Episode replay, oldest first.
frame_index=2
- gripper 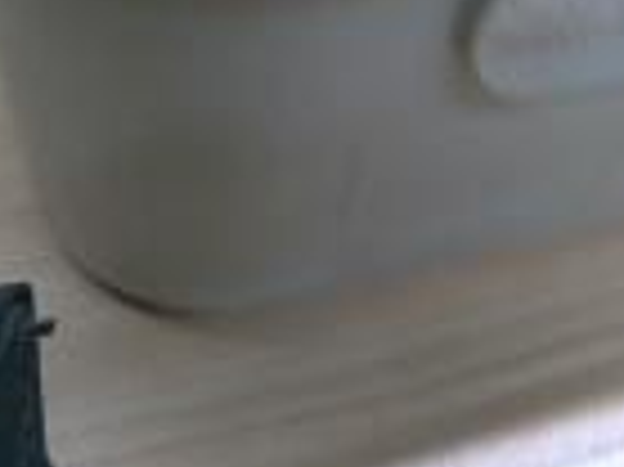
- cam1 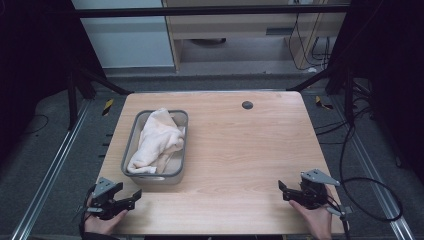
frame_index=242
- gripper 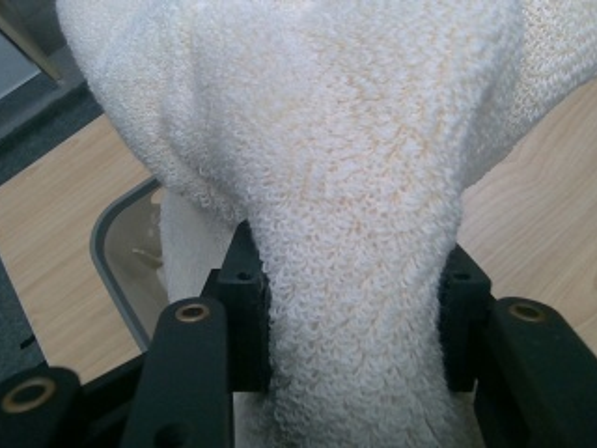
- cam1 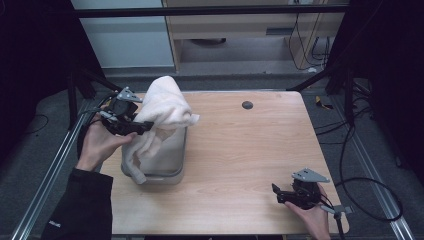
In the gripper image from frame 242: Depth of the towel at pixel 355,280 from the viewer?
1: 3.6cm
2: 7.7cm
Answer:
2
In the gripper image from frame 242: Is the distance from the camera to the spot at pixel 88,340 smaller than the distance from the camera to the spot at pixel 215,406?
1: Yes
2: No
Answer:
2
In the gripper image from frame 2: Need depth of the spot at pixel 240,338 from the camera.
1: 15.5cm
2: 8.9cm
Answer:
1
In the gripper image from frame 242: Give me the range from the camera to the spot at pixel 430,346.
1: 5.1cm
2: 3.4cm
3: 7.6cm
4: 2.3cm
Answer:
3
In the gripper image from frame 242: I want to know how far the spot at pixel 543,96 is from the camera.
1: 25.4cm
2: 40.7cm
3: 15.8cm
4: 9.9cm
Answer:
4
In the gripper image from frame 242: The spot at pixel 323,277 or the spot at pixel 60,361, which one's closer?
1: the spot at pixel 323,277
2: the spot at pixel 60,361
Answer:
1
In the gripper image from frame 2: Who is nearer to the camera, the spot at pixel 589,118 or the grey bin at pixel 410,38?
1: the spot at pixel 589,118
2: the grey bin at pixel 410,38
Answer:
2
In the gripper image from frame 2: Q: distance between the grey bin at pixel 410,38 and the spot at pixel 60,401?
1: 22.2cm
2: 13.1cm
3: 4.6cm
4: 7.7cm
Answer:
4
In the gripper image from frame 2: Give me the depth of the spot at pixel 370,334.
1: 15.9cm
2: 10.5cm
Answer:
1
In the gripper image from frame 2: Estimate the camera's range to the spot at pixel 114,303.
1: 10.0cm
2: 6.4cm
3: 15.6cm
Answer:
3
